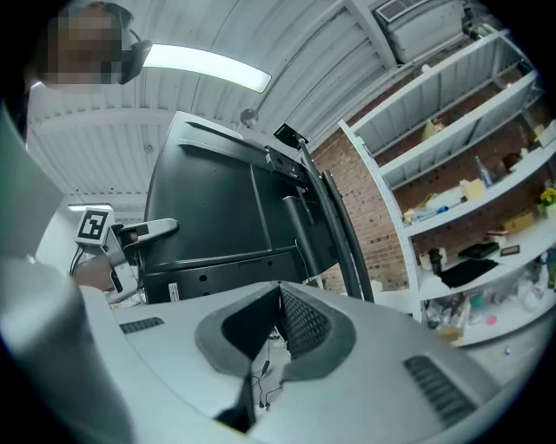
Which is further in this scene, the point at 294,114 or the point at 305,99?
the point at 294,114

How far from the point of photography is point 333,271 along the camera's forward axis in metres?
1.719

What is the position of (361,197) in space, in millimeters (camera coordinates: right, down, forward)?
(983, -267, 1400)

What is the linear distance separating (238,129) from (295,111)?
0.863 meters

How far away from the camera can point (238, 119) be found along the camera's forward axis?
4.896 ft

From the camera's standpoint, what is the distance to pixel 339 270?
1.651 metres

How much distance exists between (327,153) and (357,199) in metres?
0.810

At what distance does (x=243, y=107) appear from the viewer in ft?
4.450

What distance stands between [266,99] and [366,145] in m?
1.318

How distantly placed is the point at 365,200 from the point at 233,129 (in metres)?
1.880

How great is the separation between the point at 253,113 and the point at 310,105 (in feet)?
3.099

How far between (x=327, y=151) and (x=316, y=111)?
2.114ft

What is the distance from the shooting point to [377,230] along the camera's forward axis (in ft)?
4.157

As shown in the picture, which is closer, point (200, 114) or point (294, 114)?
point (200, 114)

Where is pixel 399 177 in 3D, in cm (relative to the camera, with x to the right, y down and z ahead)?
(102.1, -36.1, 85.7)

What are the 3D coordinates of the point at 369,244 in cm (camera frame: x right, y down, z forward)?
(105.2, 29.5, 133.7)

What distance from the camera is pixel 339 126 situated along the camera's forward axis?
1.521 meters

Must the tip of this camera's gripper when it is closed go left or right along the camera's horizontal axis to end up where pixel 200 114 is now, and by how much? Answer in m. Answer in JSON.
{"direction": "left", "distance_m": 0.992}

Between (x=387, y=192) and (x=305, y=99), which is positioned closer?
(x=387, y=192)

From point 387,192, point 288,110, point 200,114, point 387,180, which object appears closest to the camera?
point 387,192

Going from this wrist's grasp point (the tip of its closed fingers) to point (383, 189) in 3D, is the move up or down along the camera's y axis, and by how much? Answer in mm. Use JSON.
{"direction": "up", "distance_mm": 249}

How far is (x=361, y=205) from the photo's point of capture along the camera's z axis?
1.402 meters

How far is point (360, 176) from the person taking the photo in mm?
1385

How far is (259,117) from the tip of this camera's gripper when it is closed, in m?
2.088

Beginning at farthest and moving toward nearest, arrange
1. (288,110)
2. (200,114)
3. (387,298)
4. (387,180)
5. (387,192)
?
(288,110), (200,114), (387,298), (387,180), (387,192)

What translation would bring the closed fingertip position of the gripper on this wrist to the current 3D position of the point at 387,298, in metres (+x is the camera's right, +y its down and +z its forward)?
(1.208, 0.823, 0.964)

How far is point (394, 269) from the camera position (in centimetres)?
109.6
